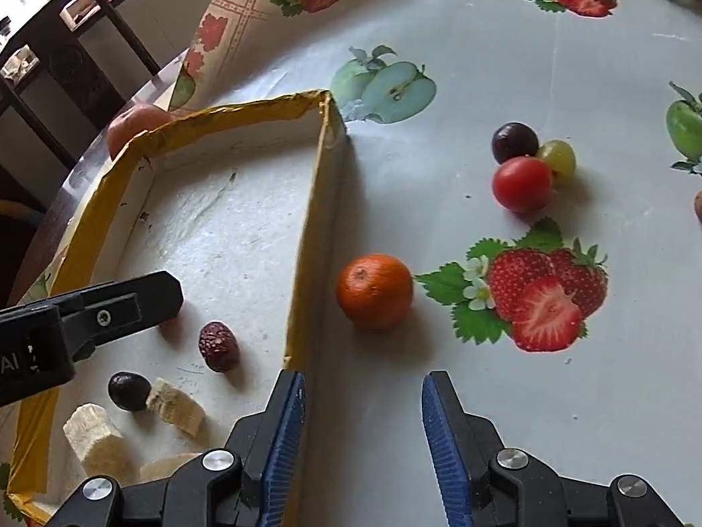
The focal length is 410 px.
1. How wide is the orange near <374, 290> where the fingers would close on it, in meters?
Roughly 0.035 m
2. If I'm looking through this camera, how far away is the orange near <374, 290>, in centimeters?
Roughly 18.1 cm
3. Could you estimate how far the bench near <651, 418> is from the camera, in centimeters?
Roughly 13.8 cm
